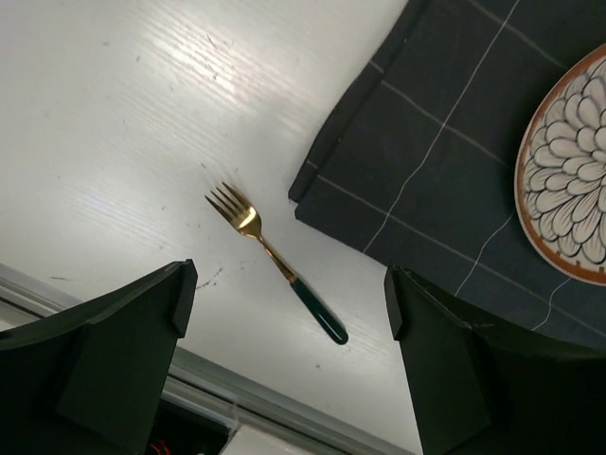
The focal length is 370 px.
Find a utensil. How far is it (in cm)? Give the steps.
Location: (234, 208)
Edges: (216, 188), (346, 332)
Span in pixels = √((346 − 216)² + (332 − 188)²) = 194 px
Actual span ≈ 17.9 cm
Depth = focal length × actual span / span in pixels = 370 × 17.9 / 194 = 34.1 cm
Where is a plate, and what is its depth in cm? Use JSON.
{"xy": [561, 166], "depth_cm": 31.6}
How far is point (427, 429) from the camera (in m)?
0.107
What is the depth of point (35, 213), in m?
0.299
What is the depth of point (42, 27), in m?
0.261
